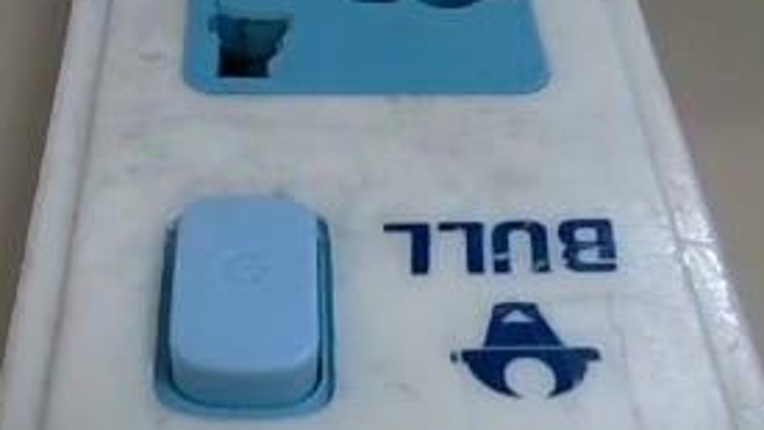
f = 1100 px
Prompt: What's the grasp width for the blue switch at x=245, y=287?
Response: 0.012 metres.

Prompt: the depth at the blue switch at x=245, y=287?
Response: 0.080 metres.

Prompt: depth from camera for the power strip at x=382, y=406
Response: 0.078 metres.

